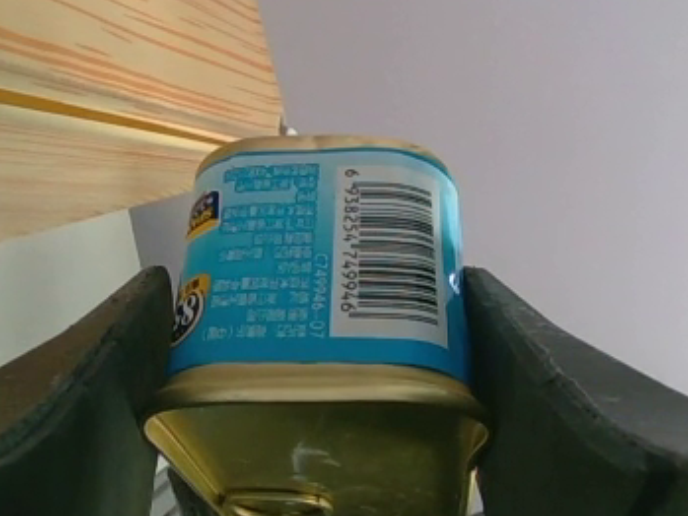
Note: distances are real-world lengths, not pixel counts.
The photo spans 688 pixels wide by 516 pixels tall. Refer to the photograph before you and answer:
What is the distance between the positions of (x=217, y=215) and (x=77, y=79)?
0.145m

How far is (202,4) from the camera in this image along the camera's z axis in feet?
1.227

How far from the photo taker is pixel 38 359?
0.098 m

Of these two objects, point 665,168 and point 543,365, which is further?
point 665,168

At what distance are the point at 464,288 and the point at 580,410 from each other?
0.195 feet

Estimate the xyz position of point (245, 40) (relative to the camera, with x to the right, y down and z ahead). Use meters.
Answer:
(-0.055, -0.122, 0.421)

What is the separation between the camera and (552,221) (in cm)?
80.6

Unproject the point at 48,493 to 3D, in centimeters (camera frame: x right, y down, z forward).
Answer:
(-2.9, 2.3, 7.7)

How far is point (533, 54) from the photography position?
78.9cm

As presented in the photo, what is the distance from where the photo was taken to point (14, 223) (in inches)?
17.49

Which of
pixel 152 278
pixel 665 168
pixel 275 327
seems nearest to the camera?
pixel 275 327

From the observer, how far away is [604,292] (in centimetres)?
80.4

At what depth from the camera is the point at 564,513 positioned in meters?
0.087

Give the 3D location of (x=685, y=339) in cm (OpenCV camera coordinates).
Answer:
(34.5, 8.2, 79.1)

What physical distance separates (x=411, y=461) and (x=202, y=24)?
0.964ft

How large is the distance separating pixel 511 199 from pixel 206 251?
71.8cm

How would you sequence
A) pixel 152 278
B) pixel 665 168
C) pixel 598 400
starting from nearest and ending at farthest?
pixel 598 400 < pixel 152 278 < pixel 665 168

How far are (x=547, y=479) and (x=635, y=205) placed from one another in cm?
74.8

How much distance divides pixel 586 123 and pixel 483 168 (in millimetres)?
114

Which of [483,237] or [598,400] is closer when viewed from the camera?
[598,400]

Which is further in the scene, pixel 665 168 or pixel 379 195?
pixel 665 168

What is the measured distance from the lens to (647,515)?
6.6 centimetres

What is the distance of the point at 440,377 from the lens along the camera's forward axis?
0.369ft
